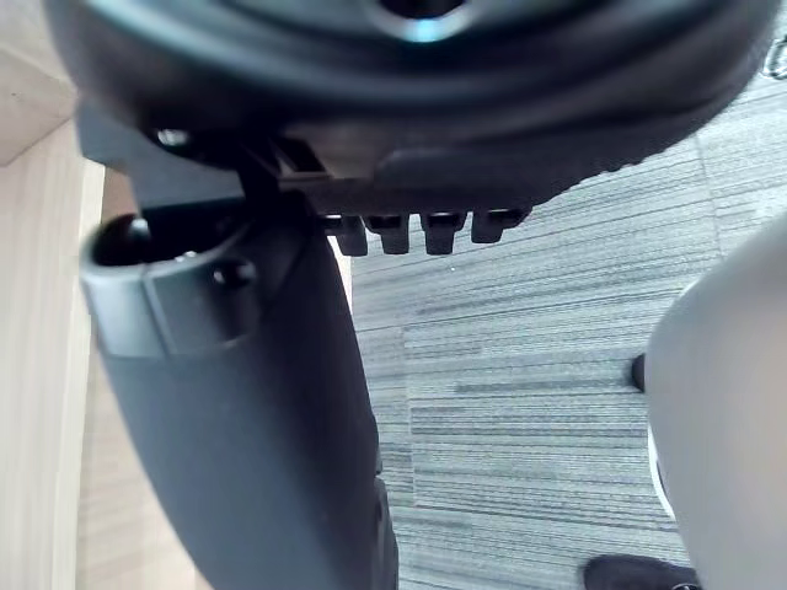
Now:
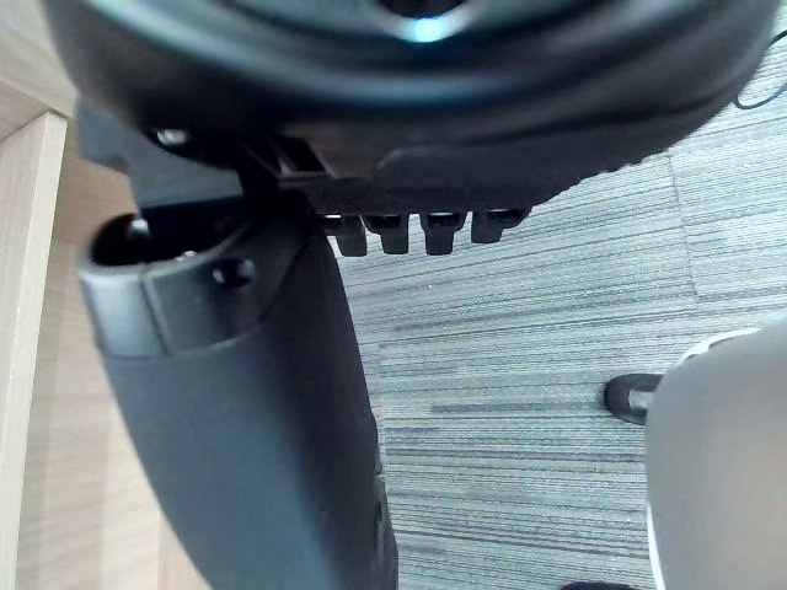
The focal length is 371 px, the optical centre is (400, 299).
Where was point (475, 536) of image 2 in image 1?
[501, 511]
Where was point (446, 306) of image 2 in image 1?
[470, 288]
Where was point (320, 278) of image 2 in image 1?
on the gripper
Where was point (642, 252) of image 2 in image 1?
[668, 227]
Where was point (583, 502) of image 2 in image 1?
[610, 477]
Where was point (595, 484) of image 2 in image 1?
[623, 460]
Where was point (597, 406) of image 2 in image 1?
[624, 382]
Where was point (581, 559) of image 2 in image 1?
[608, 533]
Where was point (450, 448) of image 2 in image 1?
[476, 426]
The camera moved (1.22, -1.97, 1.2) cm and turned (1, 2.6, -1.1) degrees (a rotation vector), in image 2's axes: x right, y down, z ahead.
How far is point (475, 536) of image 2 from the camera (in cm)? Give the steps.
Match in image 1: (501, 511)
Lens distortion: small
Without the rotation = (501, 511) rotated by (-1, -2.6, 1.1) degrees = (480, 519)
Disparity in y = 519 - 536 = -17 px
Pixels from centre = 519 - 299 = 220 px
Depth = (focal length × move down - pixels from centre × move ahead) / disparity = (371 × (-1.97) - 220 × 1.2) / (-17) = (-730.87 - 264) / (-17) = -994.87 / (-17) = 58.5 cm
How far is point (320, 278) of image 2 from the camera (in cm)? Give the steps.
Match in image 1: it moves with the camera, so can't triangulate
Depth by eye ≈ 7.1 cm
